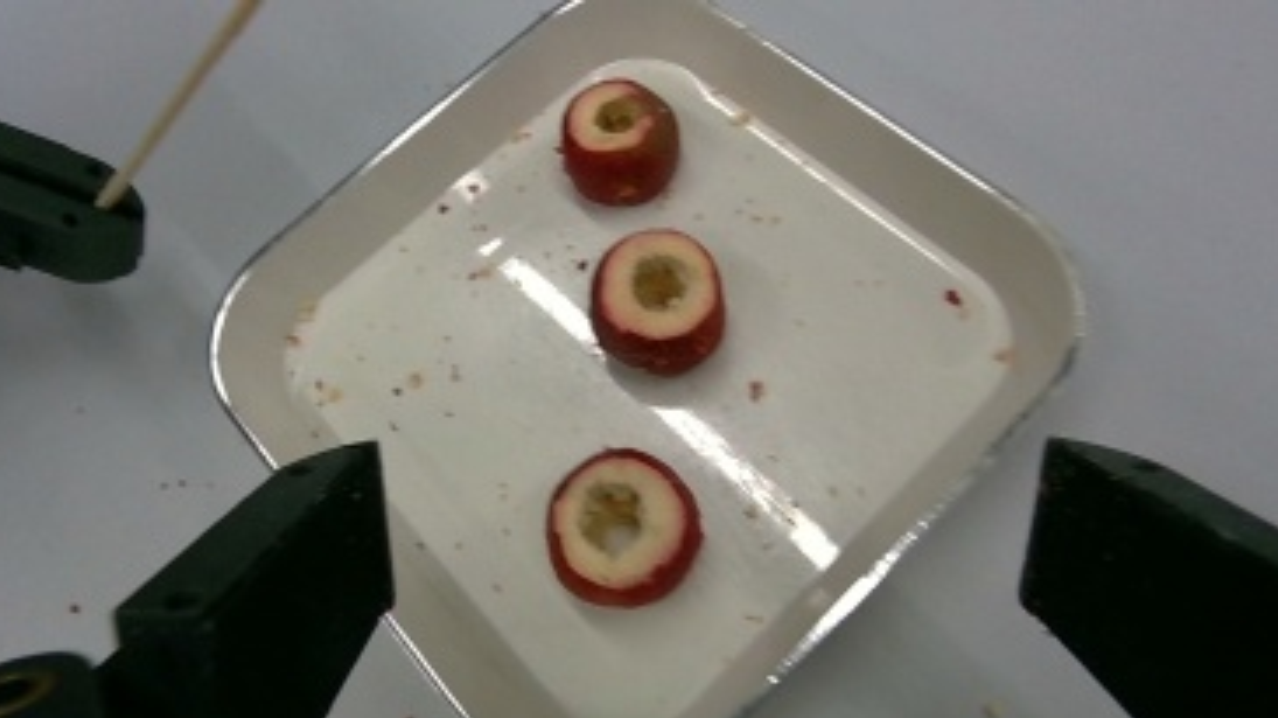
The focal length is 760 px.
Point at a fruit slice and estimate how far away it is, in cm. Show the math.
Pixel: (624, 534)
Edge pixels: (624, 450), (624, 604)
Size in pixels = 604 - 450 = 154 px
Actual size ≈ 2.9 cm
Distance from the camera = focal length * actual size / size in pixels = 760 * 2.9 / 154 = 14.3 cm
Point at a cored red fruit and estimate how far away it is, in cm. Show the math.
Pixel: (656, 285)
Edge pixels: (658, 229), (658, 373)
Size in pixels = 373 - 229 = 144 px
Actual size ≈ 3.0 cm
Distance from the camera = focal length * actual size / size in pixels = 760 * 3.0 / 144 = 15.8 cm
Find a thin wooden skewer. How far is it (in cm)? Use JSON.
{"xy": [120, 183], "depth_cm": 15.7}
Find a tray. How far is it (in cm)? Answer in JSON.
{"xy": [404, 327], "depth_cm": 18.7}
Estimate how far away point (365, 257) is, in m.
0.20
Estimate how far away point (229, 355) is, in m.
0.18
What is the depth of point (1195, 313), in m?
0.16
